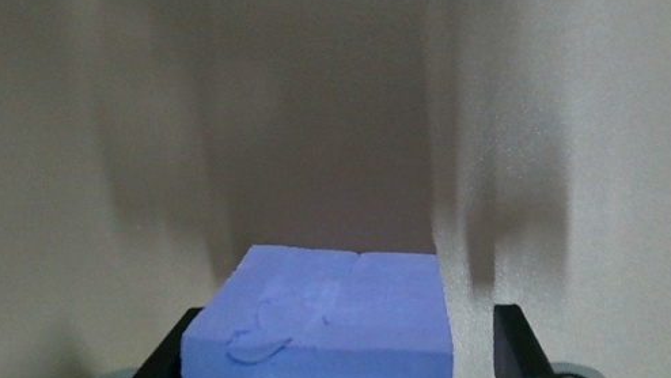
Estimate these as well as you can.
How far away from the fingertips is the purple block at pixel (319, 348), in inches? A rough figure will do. 2 inches
